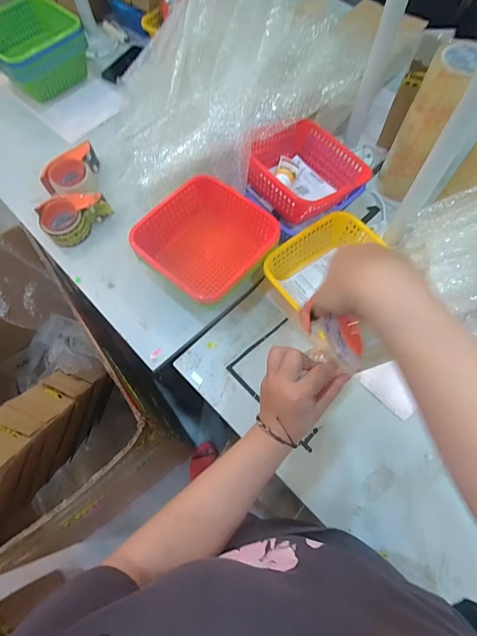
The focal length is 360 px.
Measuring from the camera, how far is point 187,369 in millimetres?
678

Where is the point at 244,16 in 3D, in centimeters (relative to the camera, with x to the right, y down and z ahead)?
(1.1, -55.4, 65.6)

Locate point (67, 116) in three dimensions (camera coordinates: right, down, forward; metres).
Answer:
(-0.495, -0.584, 1.034)

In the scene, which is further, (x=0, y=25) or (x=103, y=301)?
(x=0, y=25)

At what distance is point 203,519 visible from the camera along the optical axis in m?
0.36

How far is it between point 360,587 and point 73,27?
4.248 ft

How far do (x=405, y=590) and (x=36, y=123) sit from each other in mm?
1283

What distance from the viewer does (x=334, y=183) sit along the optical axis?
826 millimetres

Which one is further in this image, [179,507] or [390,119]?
[390,119]

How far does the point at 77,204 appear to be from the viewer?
79.4 cm

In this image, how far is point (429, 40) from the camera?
0.74m

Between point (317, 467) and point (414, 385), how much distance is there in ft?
1.31

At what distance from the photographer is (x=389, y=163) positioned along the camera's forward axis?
0.81m

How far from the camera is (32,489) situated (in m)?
0.83

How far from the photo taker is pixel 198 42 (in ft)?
2.37

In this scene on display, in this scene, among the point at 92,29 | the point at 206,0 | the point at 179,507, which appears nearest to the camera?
the point at 179,507

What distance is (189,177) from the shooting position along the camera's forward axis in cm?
73.8

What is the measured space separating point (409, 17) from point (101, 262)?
3.611ft

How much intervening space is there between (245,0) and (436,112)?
40.0 centimetres

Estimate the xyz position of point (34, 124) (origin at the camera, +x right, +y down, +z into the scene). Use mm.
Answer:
(-580, -550, 1015)

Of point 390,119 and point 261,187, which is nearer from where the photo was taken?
point 261,187

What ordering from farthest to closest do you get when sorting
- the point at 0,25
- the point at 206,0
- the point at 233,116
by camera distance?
1. the point at 0,25
2. the point at 206,0
3. the point at 233,116

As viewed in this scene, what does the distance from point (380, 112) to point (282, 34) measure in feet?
1.27
